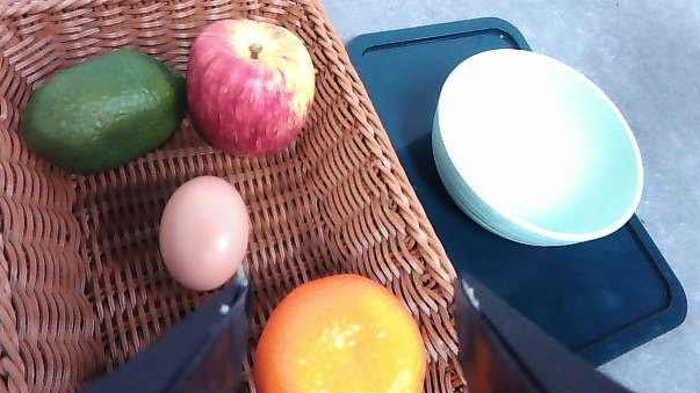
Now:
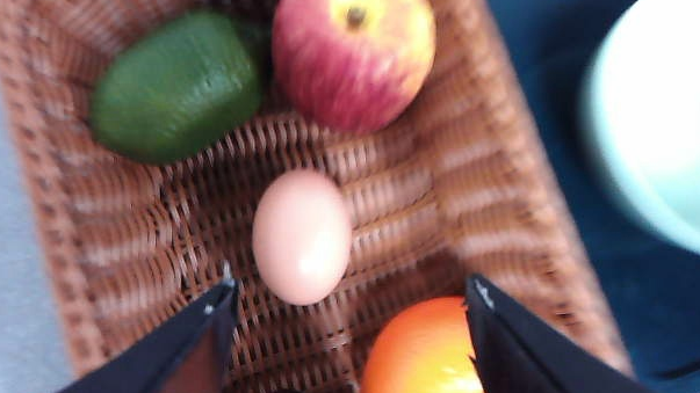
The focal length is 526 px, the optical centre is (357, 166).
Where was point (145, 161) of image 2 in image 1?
[65, 168]
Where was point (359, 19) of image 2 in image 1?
[256, 51]
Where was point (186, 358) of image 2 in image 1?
on the gripper
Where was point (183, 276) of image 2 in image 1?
[88, 280]
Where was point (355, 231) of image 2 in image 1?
[254, 243]
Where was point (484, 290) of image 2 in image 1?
on the gripper
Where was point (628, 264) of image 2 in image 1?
[486, 275]
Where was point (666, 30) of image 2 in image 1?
[488, 94]
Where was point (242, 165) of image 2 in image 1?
[152, 187]
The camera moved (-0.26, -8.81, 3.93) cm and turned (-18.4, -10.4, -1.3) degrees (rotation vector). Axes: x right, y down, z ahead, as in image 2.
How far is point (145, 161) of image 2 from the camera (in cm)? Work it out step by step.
Match in image 1: (65, 168)
Lens distortion: small
Corrected for the turn = (65, 168) rotated by (18.4, 10.4, 1.3) degrees = (171, -6)
Parallax in y = -6 − 161 = -167 px
Pixels from centre = -6 − 166 = -172 px
Depth = (focal length × move down − pixels from centre × move ahead) / parallax = (526 × (-8.81) − (-172) × 3.93) / (-167) = (-4634.06 − (-675.96)) / (-167) = -3958.1 / (-167) = 23.7 cm
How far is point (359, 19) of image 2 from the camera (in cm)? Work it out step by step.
Match in image 1: (256, 51)
Lens distortion: small
Corrected for the turn = (256, 51) rotated by (18.4, 10.4, 1.3) degrees = (352, -144)
Parallax in y = -144 − 19 = -163 px
Pixels from centre = -144 − 166 = -310 px
Depth = (focal length × move down − pixels from centre × move ahead) / parallax = (526 × (-8.81) − (-310) × 3.93) / (-163) = (-4634.06 − (-1218.3)) / (-163) = -3415.76 / (-163) = 21.0 cm
